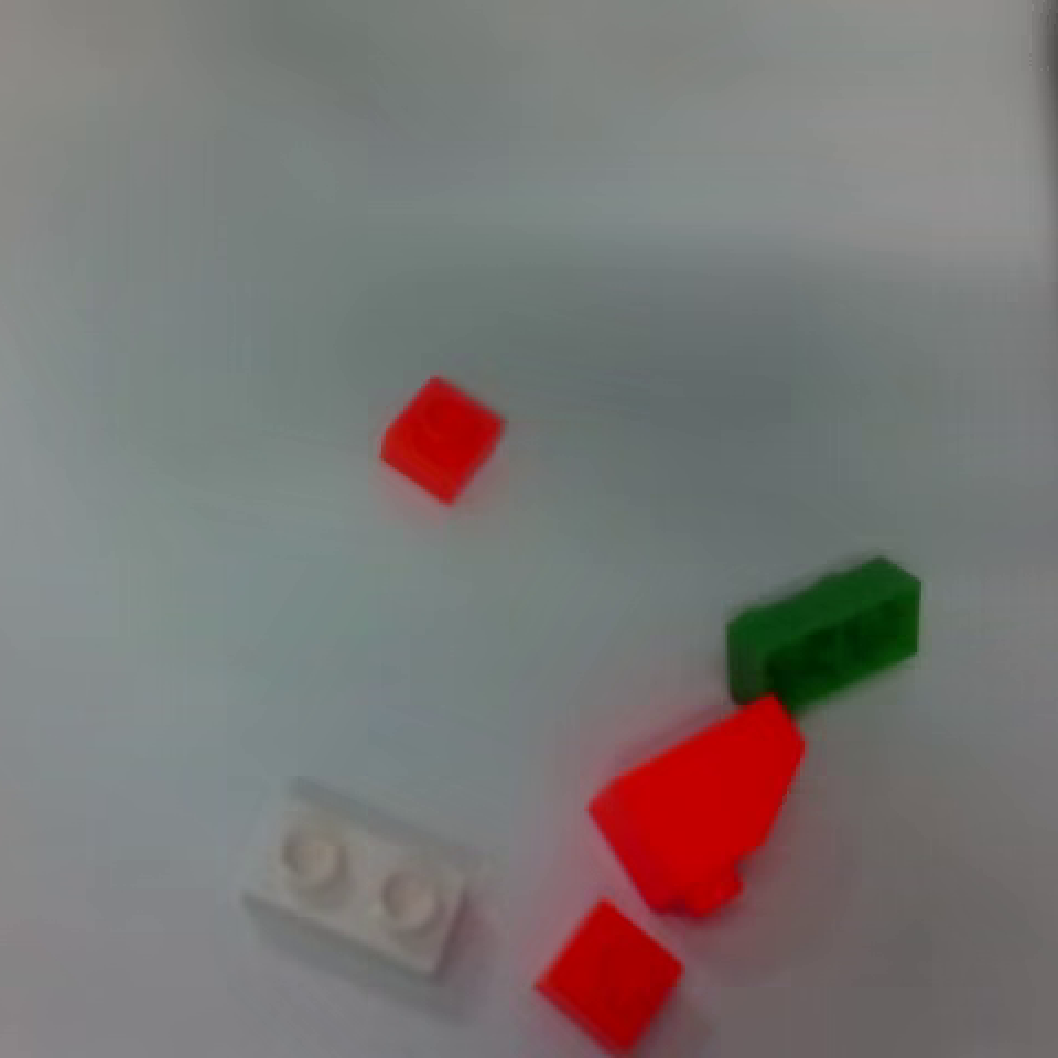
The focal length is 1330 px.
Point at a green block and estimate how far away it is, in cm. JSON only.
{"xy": [825, 629], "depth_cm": 21.7}
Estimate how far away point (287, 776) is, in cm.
21.3
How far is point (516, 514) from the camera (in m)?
0.236
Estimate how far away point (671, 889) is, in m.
0.201
